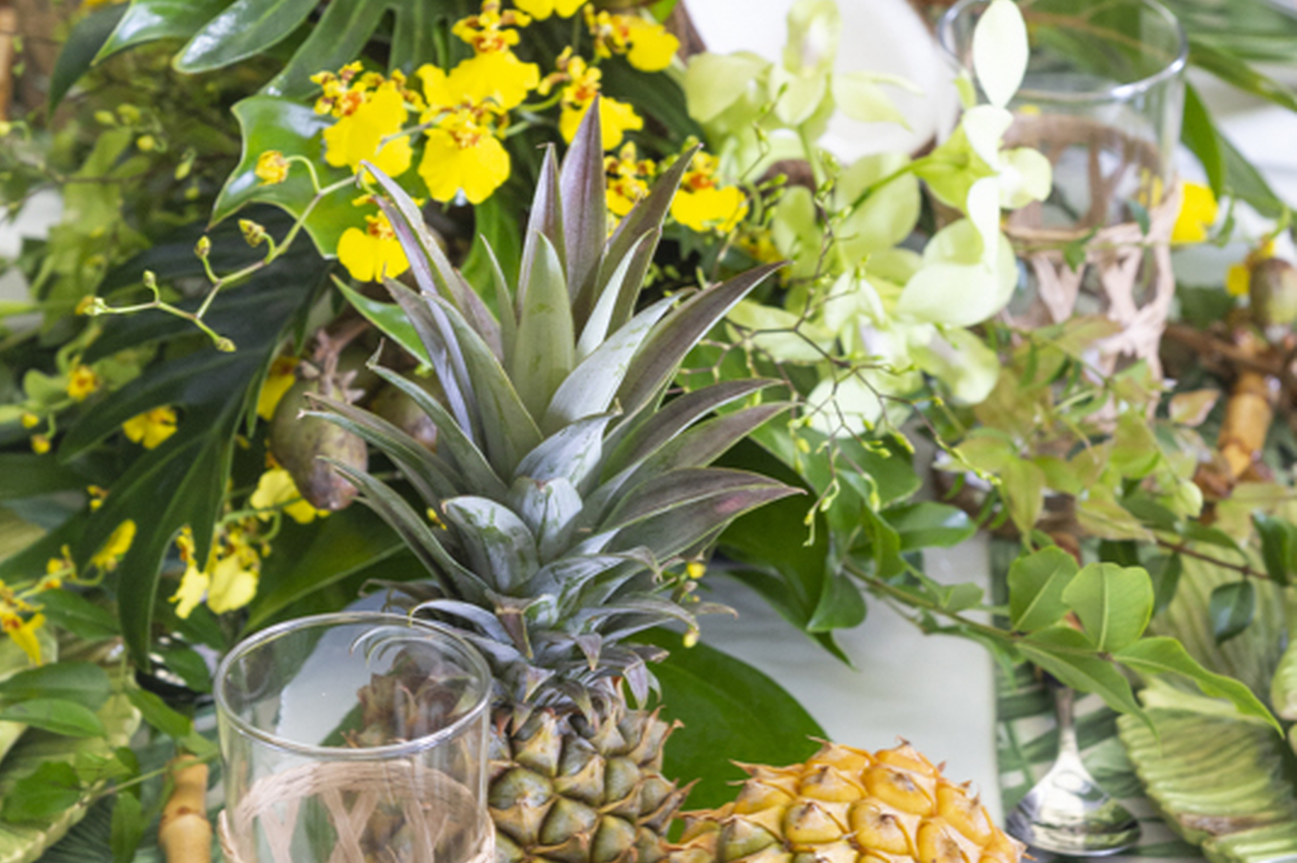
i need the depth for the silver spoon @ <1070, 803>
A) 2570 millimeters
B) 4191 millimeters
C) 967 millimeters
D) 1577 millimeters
C)
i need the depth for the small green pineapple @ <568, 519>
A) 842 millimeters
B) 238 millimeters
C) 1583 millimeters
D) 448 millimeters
A)
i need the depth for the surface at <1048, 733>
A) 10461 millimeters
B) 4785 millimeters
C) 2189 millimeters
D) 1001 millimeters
D)
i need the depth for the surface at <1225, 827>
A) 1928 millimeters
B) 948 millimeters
B)
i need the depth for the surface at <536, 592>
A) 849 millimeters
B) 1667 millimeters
A)
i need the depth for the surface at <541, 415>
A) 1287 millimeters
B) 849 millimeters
B)
